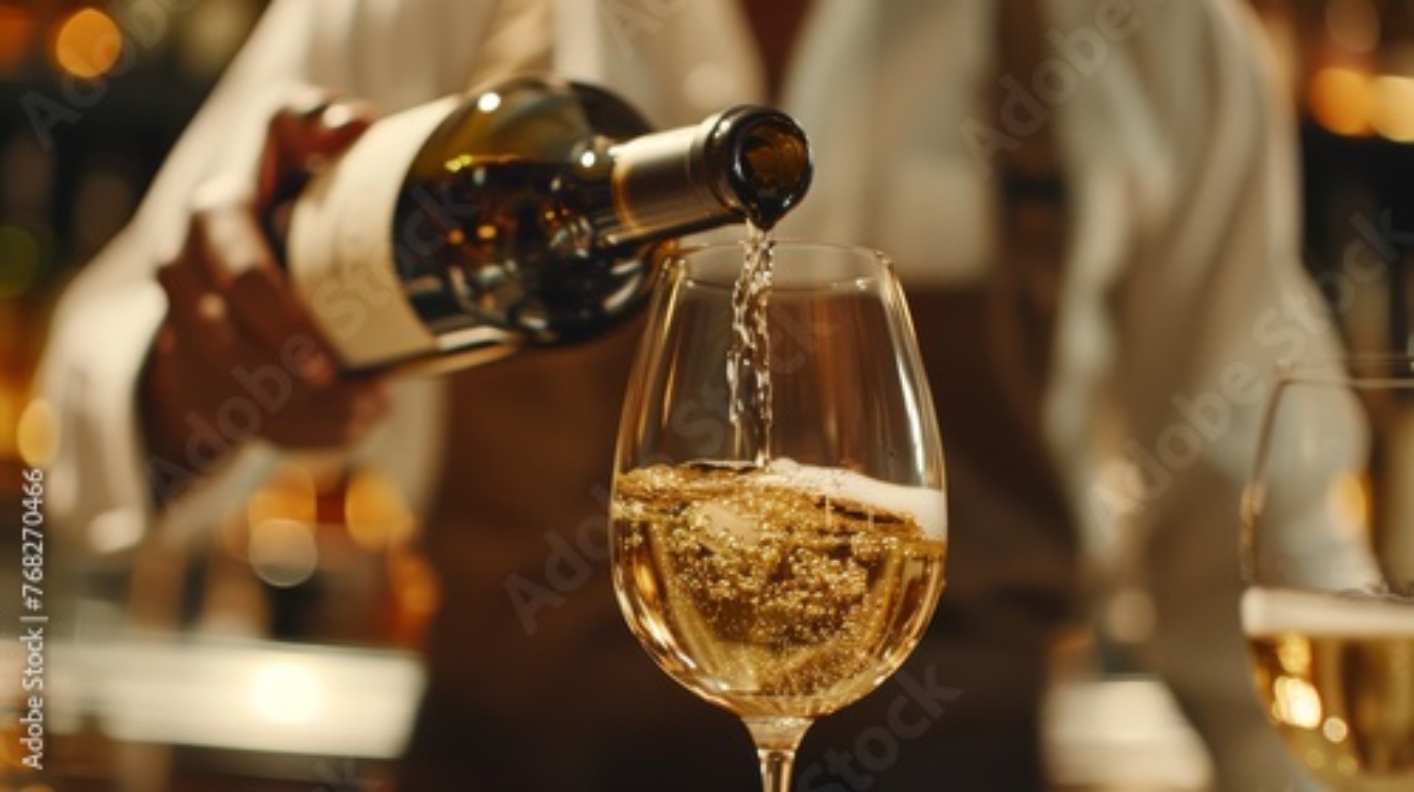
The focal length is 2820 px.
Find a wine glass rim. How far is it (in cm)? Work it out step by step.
Position in the image: (813, 278)
Endpoints: (668, 261), (892, 264)
Size in the image = sqrt((892 - 668)^2 + (264 - 261)^2) = 224 px
True size ≈ 6.0 cm
Distance = focal length * true size / size in the image = 2820 * 6.0 / 224 = 75.5 cm
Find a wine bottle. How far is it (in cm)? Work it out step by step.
Position in the image: (518, 219)
Endpoints: (292, 275), (807, 145)
Size in the image = sqrt((807 - 292)^2 + (275 - 145)^2) = 531 px
True size ≈ 16.9 cm
Distance = focal length * true size / size in the image = 2820 * 16.9 / 531 = 89.8 cm
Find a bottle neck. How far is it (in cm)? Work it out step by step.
Position in the image: (708, 176)
Endpoints: (615, 202), (807, 148)
Size in the image = sqrt((807 - 615)^2 + (202 - 148)^2) = 199 px
True size ≈ 5.4 cm
Distance = focal length * true size / size in the image = 2820 * 5.4 / 199 = 76.5 cm
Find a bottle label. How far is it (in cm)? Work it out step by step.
Position in the image: (363, 244)
Endpoints: (349, 366), (380, 120)
Size in the image = sqrt((380 - 349)^2 + (366 - 120)^2) = 248 px
True size ≈ 7.9 cm
Distance = focal length * true size / size in the image = 2820 * 7.9 / 248 = 89.8 cm
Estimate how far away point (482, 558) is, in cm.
122.9
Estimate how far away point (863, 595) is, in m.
0.736
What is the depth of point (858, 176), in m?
1.280
